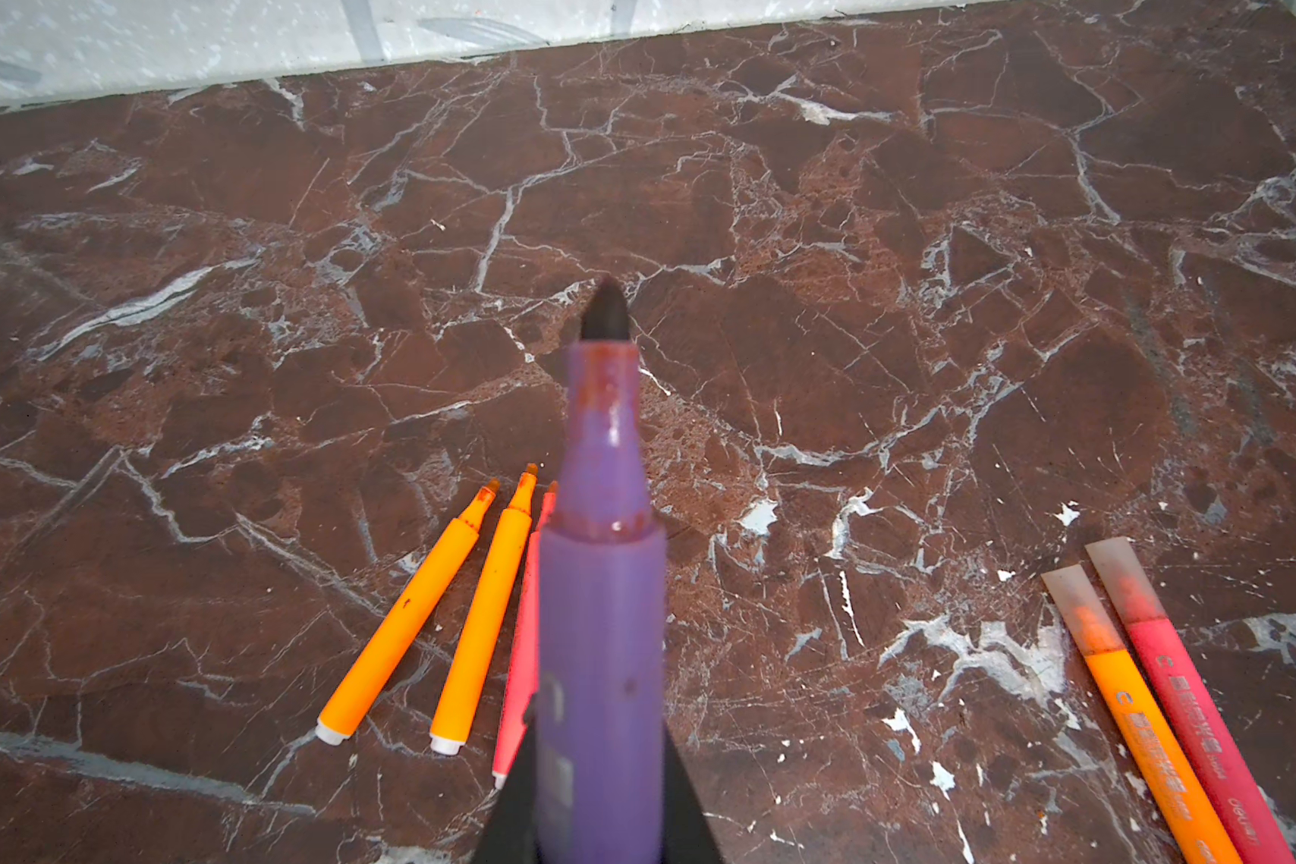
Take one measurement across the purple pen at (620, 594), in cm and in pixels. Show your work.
Physical size ≈ 1.4 cm
Opposite edges: (539, 593), (665, 595)
Apparent size = √((665 - 539)² + (595 - 593)²) = 126 px
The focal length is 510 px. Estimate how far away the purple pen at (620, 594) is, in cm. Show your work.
Depth = focal length × physical size / apparent size = 510 × 1.4 / 126 = 5.7 cm
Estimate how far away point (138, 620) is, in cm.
23.6
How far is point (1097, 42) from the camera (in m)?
0.405
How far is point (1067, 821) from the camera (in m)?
0.211
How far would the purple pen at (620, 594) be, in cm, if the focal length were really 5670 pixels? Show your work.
Depth = focal length × physical size / apparent size = 5670 × 1.4 / 126 = 63.0 cm
